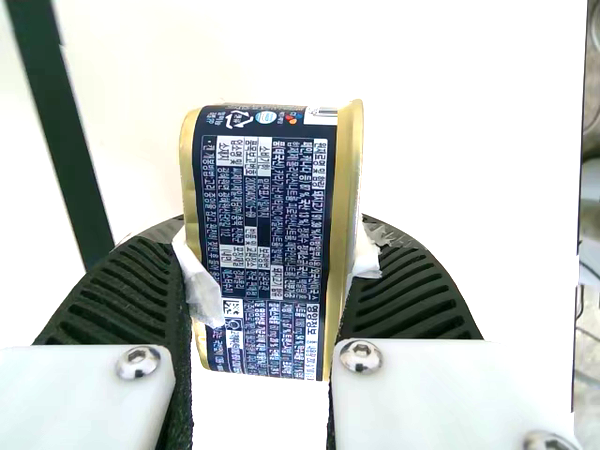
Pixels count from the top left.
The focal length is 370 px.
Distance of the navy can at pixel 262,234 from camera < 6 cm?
no

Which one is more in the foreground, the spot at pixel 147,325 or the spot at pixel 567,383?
the spot at pixel 147,325

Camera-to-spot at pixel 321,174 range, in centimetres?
9.5 cm

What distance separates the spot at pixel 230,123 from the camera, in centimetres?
9.4 cm

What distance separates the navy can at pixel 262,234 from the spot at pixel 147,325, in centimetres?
3.7 cm

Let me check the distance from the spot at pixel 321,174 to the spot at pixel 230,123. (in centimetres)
2.7 cm

